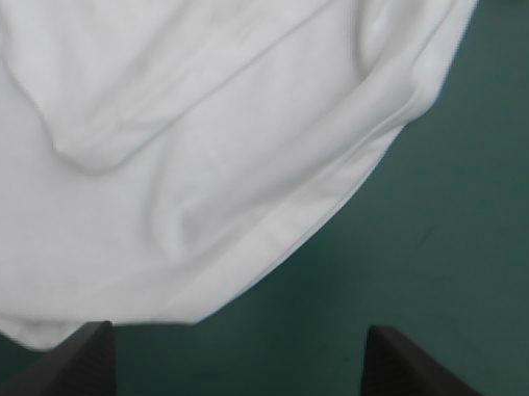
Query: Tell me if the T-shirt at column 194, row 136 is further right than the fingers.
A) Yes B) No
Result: B) No
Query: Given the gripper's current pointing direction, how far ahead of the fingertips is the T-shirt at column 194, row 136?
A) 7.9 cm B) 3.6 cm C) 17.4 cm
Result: C) 17.4 cm
